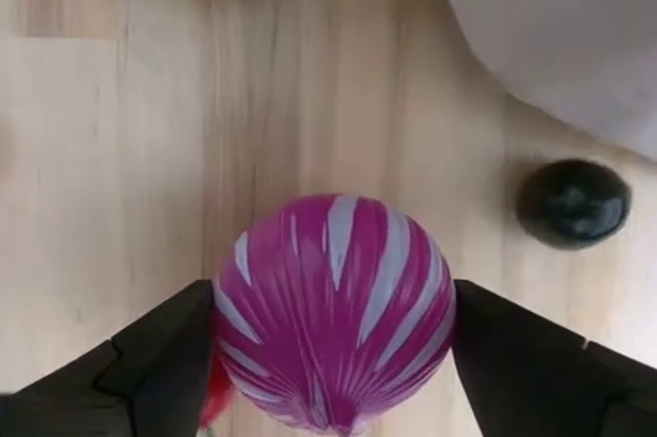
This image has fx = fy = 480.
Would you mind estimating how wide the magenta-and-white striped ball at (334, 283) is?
approximately 48 mm

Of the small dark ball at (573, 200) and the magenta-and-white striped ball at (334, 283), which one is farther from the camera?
the small dark ball

